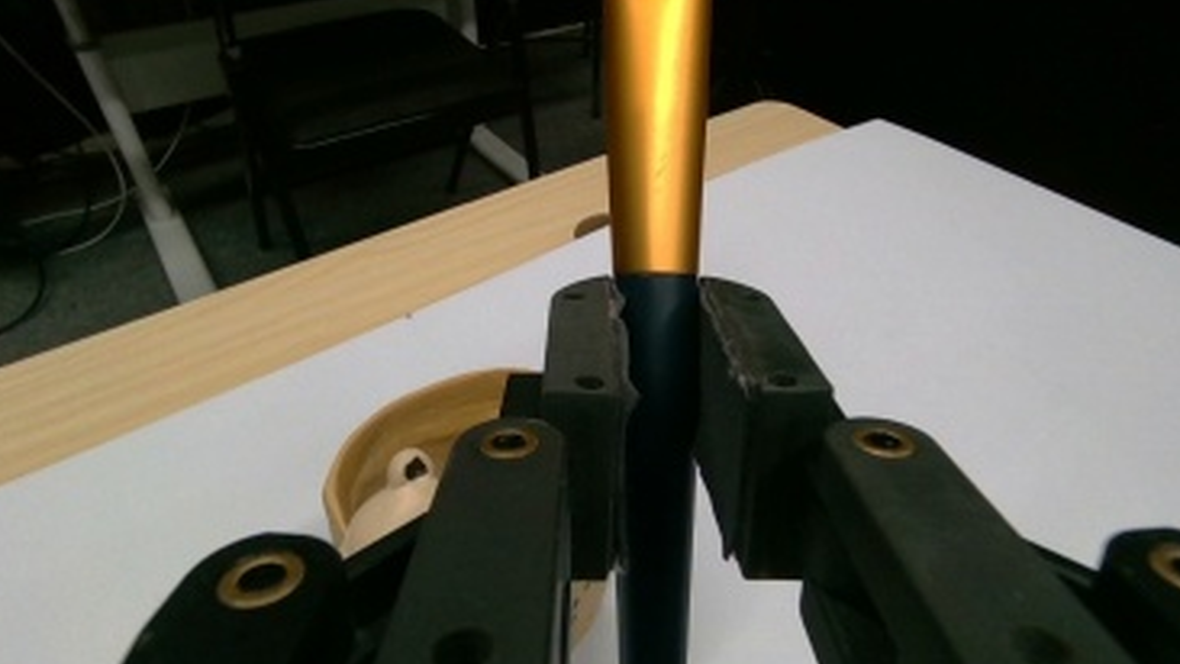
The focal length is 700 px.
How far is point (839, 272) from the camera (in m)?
0.39
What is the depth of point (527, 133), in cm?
116.2
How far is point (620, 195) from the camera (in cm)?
9.0
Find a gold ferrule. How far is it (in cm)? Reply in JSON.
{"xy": [659, 72], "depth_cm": 8.7}
